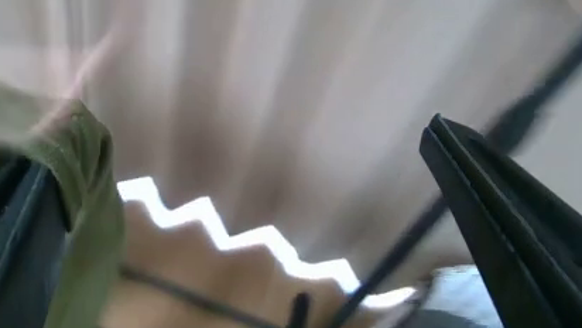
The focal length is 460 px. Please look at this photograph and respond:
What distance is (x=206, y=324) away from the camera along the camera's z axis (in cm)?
96.1

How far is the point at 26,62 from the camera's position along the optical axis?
78.9 centimetres

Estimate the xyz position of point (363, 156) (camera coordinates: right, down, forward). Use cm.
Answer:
(13.2, -1.5, 88.5)

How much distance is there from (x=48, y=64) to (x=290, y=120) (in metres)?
0.457

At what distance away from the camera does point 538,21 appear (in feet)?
2.136

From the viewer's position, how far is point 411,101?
2.541 ft

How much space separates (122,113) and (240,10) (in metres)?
0.354

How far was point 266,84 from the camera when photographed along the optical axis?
0.778m

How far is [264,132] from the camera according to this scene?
2.869 ft

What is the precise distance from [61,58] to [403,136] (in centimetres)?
62.6

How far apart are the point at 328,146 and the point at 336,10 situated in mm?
283

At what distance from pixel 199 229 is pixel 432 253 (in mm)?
508

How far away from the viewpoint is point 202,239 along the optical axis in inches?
41.54

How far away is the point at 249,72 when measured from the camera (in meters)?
0.761

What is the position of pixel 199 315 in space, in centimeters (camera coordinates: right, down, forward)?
(-19.5, 32.3, 96.3)

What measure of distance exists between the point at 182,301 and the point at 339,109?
0.526m

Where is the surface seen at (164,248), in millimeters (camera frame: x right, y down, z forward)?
(-288, 191, 1016)

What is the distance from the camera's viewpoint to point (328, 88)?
76.9cm
